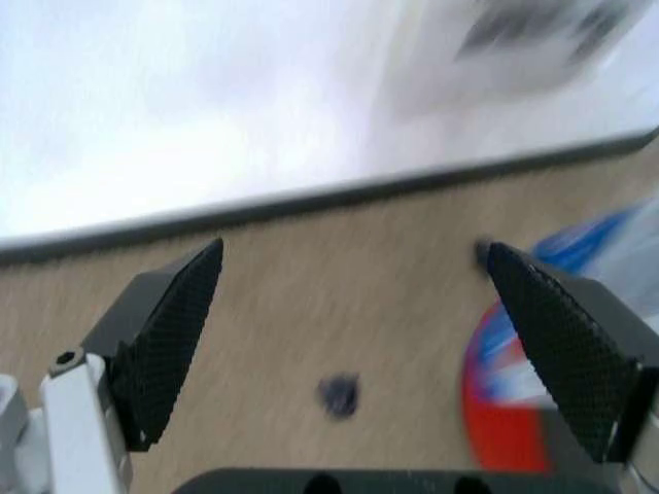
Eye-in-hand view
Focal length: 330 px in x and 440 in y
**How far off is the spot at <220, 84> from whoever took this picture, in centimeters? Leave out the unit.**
33.8

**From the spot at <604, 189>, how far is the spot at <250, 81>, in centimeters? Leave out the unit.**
75.6

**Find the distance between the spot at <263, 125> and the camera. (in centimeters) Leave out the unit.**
39.6

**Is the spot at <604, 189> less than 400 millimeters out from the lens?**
No.

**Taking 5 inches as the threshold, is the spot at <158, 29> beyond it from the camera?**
Yes.

